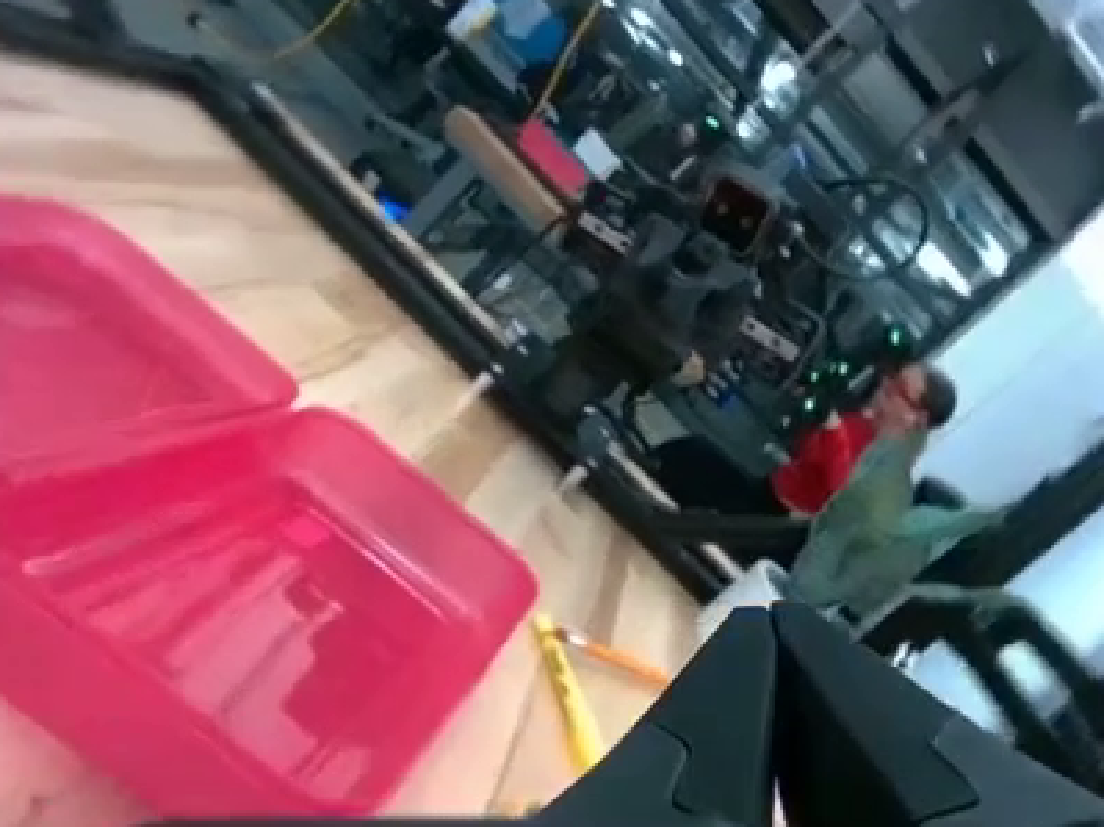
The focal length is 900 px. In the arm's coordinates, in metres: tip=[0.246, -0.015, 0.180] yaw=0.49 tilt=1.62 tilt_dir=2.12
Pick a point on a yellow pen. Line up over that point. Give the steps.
Yellow pen: pixel (576, 712)
Spot straight below the gripper: below the image
Error right in the image ≈ 0.102 m
Error up in the image ≈ 0.322 m
Image right, in the arm's axes = (cos(yaw), sin(yaw)) = (cos(0.49), sin(0.49)) = (0.882, 0.471)
Image up, in the arm's axes = (-sin(yaw), cos(yaw)) = (-0.471, 0.882)
Move = error right · image right + error up · image up = 0.102 · (0.882, 0.471) + 0.322 · (-0.471, 0.882) = (-0.062, 0.332) m
Target = tip + move = (0.246, -0.015) + (-0.062, 0.332) = (0.184, 0.317) m
Length of the move = √((-0.062)² + 0.332²) = 0.338 m
Lined up before moving (within 0.02 m)? 0.338 ≥ 0.02, so no
